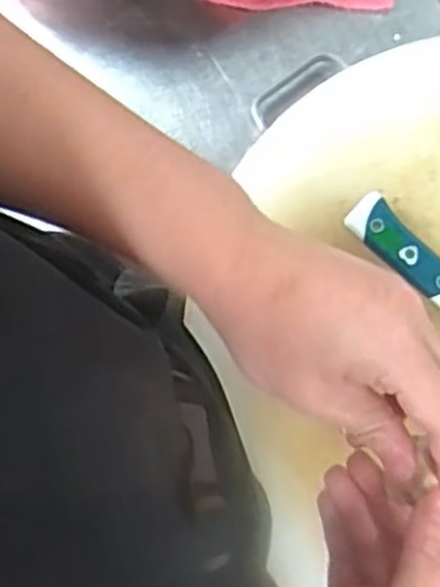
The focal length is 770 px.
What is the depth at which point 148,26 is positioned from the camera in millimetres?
646

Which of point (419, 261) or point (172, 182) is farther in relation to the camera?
point (419, 261)

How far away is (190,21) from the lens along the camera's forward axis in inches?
25.20

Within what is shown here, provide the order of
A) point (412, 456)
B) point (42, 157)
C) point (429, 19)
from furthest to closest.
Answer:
1. point (429, 19)
2. point (412, 456)
3. point (42, 157)

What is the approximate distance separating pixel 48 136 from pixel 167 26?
1.211ft

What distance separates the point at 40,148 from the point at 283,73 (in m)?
0.348

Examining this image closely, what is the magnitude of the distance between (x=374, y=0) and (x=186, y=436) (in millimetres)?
426

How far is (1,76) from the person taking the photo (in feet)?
1.013

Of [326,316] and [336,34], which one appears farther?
[336,34]

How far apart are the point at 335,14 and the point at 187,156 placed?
349 mm

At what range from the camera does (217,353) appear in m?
0.570

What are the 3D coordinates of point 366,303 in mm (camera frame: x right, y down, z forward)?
(61, 4, 321)

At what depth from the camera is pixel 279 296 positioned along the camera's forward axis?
33.2 centimetres

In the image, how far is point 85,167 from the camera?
319 millimetres

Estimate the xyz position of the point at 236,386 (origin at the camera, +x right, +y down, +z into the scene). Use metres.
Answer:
(0.012, 0.065, 0.563)

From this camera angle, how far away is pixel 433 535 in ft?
1.088

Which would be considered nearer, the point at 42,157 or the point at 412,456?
the point at 42,157

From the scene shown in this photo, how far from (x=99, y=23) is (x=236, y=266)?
398mm

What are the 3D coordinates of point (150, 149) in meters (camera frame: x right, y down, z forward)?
(-0.030, -0.063, 0.334)

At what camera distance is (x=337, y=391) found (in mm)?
345

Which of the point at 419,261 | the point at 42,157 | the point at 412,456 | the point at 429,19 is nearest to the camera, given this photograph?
the point at 42,157

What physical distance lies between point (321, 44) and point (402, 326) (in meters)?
0.377

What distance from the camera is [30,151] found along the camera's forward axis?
1.022 feet
